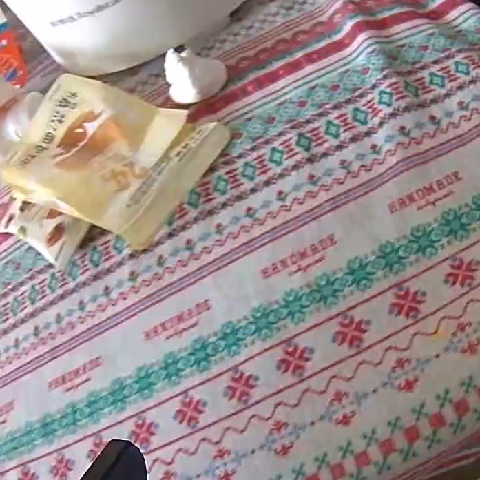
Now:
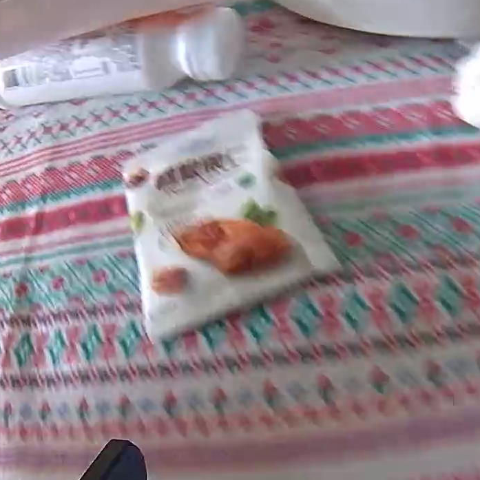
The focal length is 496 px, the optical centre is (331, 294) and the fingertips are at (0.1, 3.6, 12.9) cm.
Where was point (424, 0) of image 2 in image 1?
[140, 36]
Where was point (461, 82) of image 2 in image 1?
[170, 80]
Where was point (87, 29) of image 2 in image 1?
out of view
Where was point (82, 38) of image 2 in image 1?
out of view
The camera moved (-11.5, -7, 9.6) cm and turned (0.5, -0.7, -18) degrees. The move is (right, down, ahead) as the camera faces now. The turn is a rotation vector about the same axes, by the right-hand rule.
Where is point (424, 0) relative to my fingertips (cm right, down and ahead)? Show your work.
Match in image 1: (140, 36)
Lens distortion: too large to triangulate
Depth ≈ 20.7 cm
Right of the camera ≈ 4.5 cm
Down from the camera ≈ -14.3 cm
Offset = (right, down, depth) - fingertips = (4.5, -14.3, 20.7) - (0.1, 3.6, 12.9) = (4.4, -17.9, 7.8) cm
Between the fingers? no
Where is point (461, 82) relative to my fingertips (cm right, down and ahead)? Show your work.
Match in image 1: (170, 80)
Lens distortion: too large to triangulate
Depth ≈ 20.2 cm
Right of the camera ≈ 5.8 cm
Down from the camera ≈ -9.5 cm
Offset = (right, down, depth) - fingertips = (5.8, -9.5, 20.2) - (0.1, 3.6, 12.9) = (5.7, -13.1, 7.3) cm
Between the fingers? no
